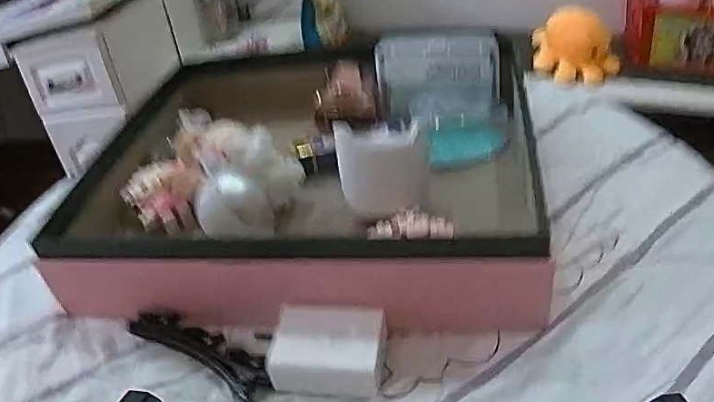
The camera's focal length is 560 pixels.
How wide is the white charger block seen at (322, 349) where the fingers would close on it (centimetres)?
5.2
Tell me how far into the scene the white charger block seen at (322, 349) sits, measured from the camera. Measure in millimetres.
247
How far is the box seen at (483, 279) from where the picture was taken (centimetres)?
24.6
